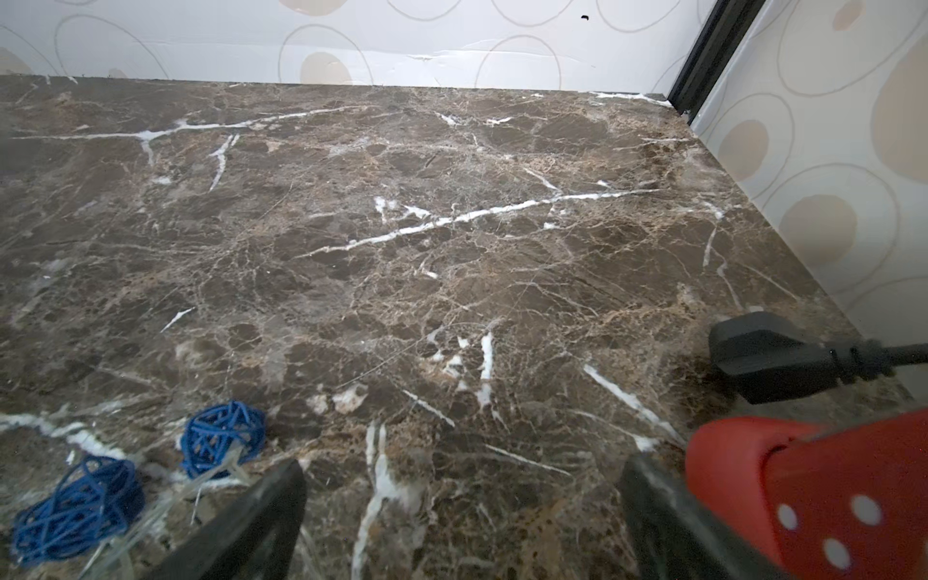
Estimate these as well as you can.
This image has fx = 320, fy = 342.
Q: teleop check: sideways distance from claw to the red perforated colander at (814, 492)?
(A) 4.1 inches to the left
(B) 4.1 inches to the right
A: B
